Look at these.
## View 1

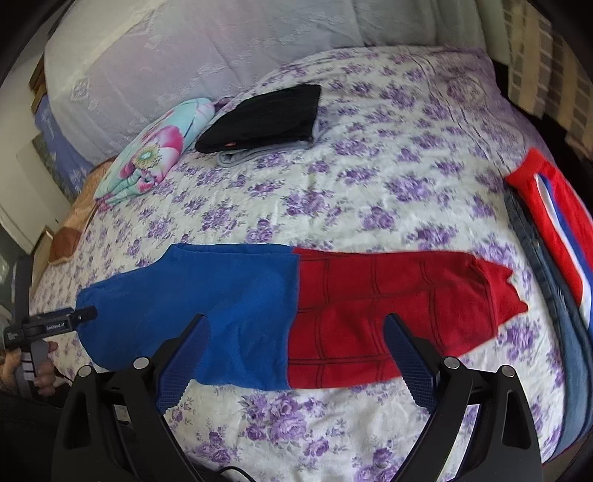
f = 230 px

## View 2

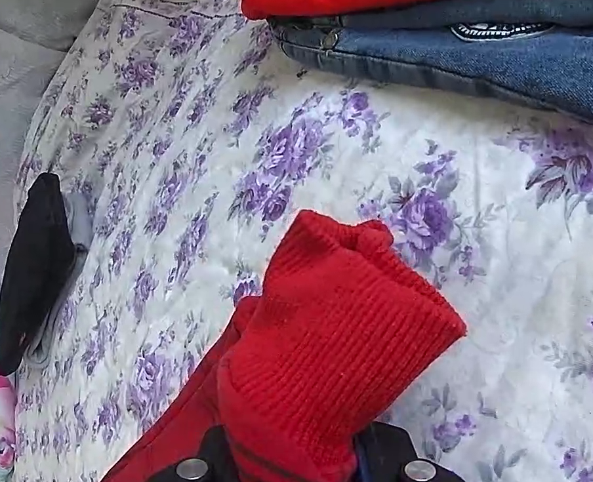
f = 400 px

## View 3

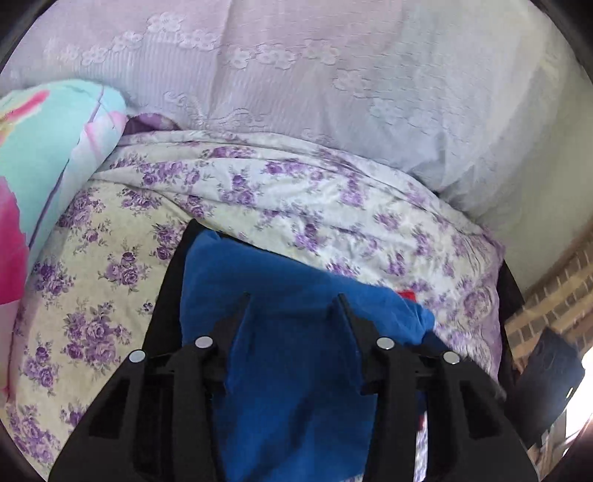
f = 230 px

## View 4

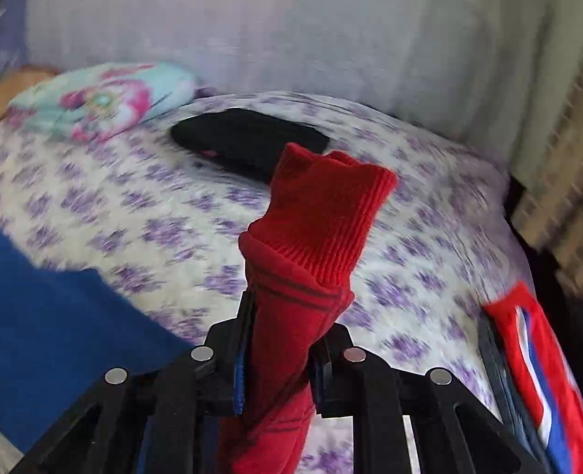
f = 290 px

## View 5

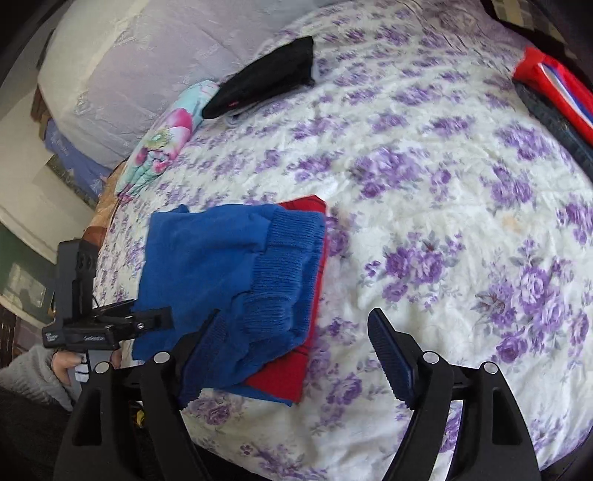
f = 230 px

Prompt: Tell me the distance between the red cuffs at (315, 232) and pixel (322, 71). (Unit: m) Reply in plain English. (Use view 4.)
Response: Around 0.760 m, point to point.

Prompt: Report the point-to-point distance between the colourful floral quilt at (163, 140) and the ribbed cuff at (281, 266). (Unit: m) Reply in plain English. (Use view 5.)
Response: Around 0.617 m.

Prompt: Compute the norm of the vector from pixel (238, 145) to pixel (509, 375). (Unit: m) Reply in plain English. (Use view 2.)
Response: 0.223 m or so.

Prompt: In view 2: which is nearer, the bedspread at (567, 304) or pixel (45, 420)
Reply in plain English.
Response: Looks like the bedspread at (567, 304).

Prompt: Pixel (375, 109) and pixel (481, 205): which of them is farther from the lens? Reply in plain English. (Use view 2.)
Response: Pixel (375, 109) is the farther one.

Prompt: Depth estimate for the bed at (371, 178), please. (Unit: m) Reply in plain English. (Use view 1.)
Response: Close to 0.331 m.

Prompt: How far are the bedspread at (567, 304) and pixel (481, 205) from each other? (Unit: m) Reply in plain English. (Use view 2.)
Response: That's roughly 0.042 m.

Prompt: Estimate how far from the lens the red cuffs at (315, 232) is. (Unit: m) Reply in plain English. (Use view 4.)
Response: Around 0.087 m.

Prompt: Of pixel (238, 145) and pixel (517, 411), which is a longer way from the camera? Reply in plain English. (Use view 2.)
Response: That's pixel (238, 145).

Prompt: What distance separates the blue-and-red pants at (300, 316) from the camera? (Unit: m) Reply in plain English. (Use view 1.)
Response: Roughly 0.216 m.

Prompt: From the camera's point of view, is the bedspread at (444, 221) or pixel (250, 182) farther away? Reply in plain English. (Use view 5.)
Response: I'd go with pixel (250, 182).

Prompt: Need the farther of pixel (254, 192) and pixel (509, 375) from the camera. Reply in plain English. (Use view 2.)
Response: Pixel (254, 192), by depth.

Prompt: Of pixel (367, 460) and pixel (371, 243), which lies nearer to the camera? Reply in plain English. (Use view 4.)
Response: Pixel (367, 460).

